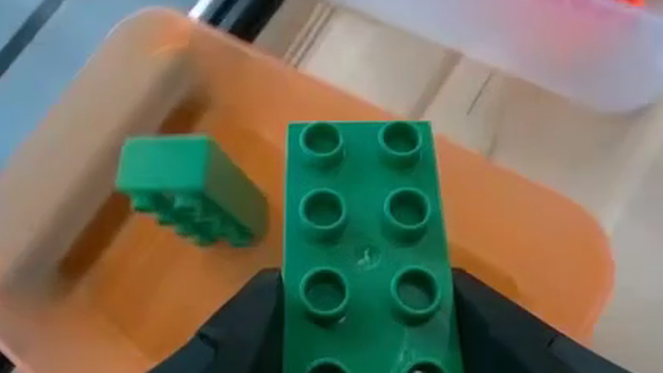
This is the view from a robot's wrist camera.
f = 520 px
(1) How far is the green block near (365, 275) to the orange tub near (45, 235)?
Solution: about 6.6 inches
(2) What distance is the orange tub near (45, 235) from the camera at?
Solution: about 8.1 inches
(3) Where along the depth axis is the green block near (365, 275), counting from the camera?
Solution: about 3.7 inches
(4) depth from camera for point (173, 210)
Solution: about 7.0 inches
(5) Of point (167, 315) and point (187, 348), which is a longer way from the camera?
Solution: point (167, 315)
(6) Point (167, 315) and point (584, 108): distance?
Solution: about 7.6 inches
